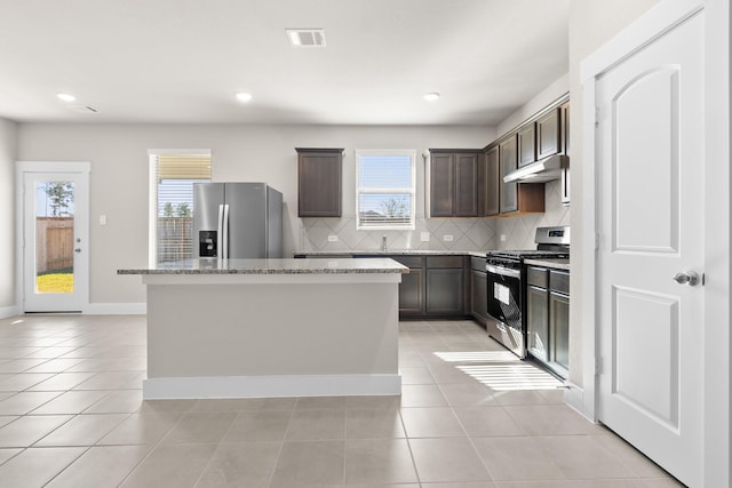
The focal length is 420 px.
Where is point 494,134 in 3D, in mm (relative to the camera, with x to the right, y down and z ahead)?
(1792, -1529, 5871)

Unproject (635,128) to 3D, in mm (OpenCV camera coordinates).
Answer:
(1312, -562, 2053)

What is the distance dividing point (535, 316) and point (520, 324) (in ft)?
0.85

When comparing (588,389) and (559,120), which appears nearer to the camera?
(588,389)

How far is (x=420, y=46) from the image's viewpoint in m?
3.46

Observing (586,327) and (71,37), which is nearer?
(586,327)

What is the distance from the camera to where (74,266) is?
579cm

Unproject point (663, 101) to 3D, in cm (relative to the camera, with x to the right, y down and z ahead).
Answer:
(132, -63, 186)

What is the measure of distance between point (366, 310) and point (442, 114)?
11.1ft

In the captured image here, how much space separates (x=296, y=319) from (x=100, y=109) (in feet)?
13.6

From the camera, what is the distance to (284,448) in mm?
2078

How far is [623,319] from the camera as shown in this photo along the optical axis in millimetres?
2145

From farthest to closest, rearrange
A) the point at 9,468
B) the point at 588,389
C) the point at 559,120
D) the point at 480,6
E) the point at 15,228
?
the point at 15,228
the point at 559,120
the point at 480,6
the point at 588,389
the point at 9,468

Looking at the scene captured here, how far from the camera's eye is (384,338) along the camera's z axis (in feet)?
9.25

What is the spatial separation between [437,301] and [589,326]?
9.48ft

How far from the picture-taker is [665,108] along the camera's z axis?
1.86 meters

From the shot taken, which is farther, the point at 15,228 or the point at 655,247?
the point at 15,228

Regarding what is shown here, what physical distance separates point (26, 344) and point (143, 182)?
250 centimetres

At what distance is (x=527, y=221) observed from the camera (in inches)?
193

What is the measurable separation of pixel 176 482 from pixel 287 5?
284 cm

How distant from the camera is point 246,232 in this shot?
4.71 meters

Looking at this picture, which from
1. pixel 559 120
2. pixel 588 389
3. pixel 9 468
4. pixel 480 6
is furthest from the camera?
pixel 559 120

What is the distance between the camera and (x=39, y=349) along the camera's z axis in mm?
3982
